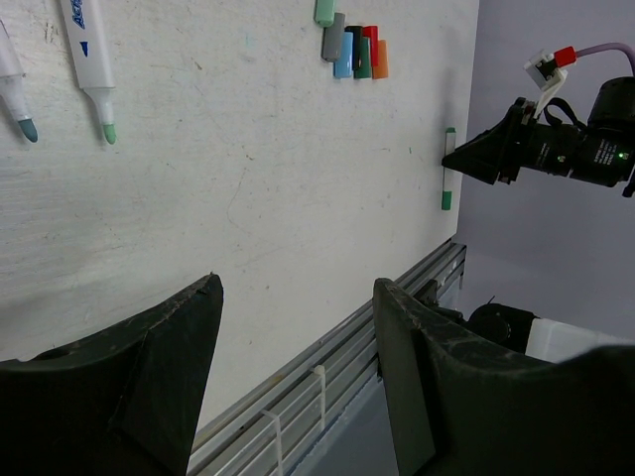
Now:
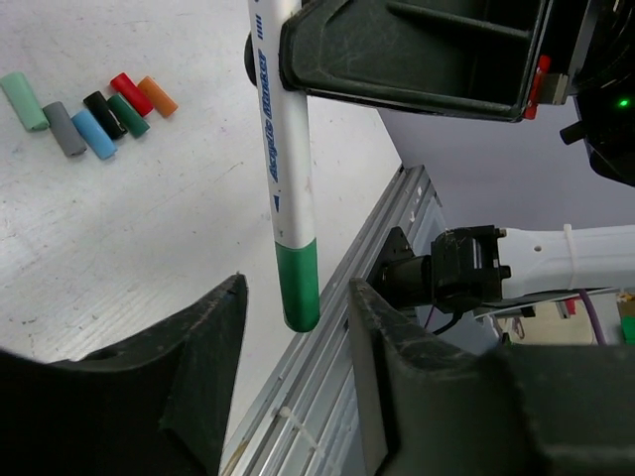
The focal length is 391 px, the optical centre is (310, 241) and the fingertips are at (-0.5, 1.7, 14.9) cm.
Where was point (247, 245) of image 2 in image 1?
[364, 215]
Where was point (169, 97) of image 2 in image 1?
[386, 66]
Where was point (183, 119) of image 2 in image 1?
[379, 88]
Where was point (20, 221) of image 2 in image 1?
[281, 80]
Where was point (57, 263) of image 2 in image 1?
[281, 128]
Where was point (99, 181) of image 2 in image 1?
[325, 91]
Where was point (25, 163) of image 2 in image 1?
[302, 41]
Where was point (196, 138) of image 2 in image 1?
[378, 109]
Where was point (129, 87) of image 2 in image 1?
[373, 39]
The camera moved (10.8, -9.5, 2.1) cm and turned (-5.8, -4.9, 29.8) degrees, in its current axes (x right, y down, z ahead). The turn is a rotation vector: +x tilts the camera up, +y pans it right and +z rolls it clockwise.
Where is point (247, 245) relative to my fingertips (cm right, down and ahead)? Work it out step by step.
Match in image 1: (364, 215)
Lens distortion: small
With the camera's turn undone = (364, 215) rotated by (5.8, 4.9, -29.8) degrees = (367, 143)
Parallax in x = 367 - 247 = 120 px
Pixels from centre = 367 - 310 = 57 px
Depth = (focal length × move right - pixels from centre × move ahead) / parallax = (391 × 10.8 - 57 × 2.1) / 120 = (4222.8 - 119.7) / 120 = 4103.1 / 120 = 34.2 cm
Right of the camera = (x - centre x) × depth / focal length = (247 - 310) × 34.2 / 391 = -5.5 cm
Down from the camera = (y - centre y) × depth / focal length = (245 - 241) × 34.2 / 391 = 0.3 cm
From the fingertips = (right, down, depth) - fingertips = (-5.5, 0.3, 34.2) - (-0.5, 1.7, 14.9) = (-5.0, -1.4, 19.3) cm
Would the fingertips close on that exact spot? no
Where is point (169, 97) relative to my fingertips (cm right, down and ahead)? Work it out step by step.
Match in image 1: (386, 66)
Lens distortion: small
With the camera's turn undone = (386, 66) rotated by (5.8, 4.9, -29.8) degrees = (310, -9)
Parallax in x = 310 - 169 = 141 px
Pixels from centre = 310 - 310 = 0 px
Depth = (focal length × move right - pixels from centre × move ahead) / parallax = (391 × 10.8 - 0 × 2.1) / 141 = (4222.8 - 0) / 141 = 4222.8 / 141 = 29.9 cm
Right of the camera = (x - centre x) × depth / focal length = (169 - 310) × 29.9 / 391 = -10.8 cm
Down from the camera = (y - centre y) × depth / focal length = (97 - 241) × 29.9 / 391 = -11.0 cm
From the fingertips = (right, down, depth) - fingertips = (-10.8, -11.0, 29.9) - (-0.5, 1.7, 14.9) = (-10.3, -12.7, 15.0) cm
Would the fingertips close on that exact spot? no
